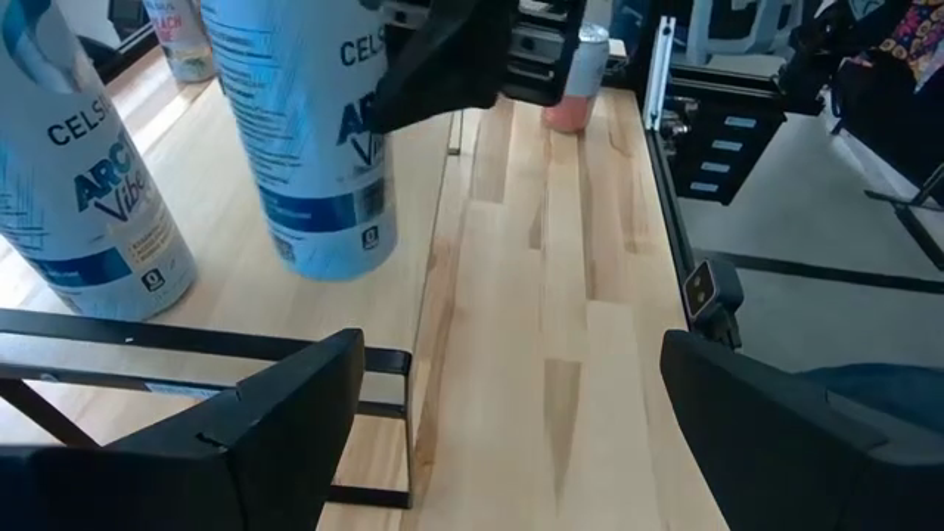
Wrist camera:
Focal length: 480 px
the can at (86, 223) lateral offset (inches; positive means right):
-6.6
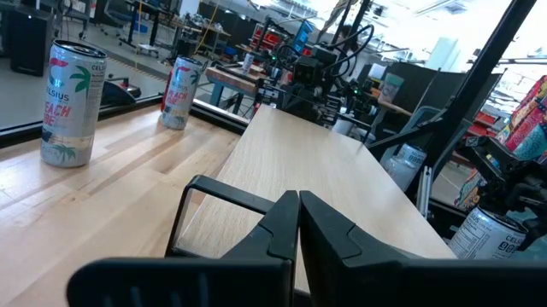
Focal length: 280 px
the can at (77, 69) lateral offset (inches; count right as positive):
-9.5
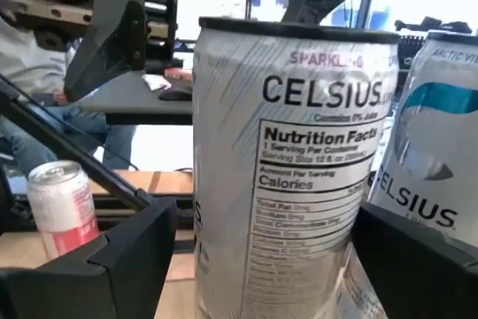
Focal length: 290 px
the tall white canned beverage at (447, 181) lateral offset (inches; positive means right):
2.1
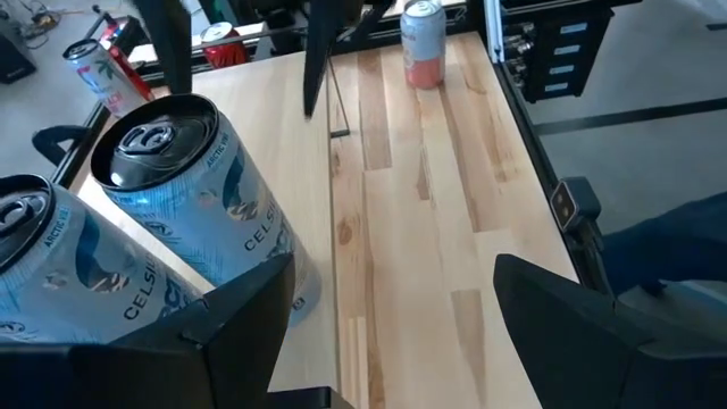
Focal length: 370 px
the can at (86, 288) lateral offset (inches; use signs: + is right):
-4.8
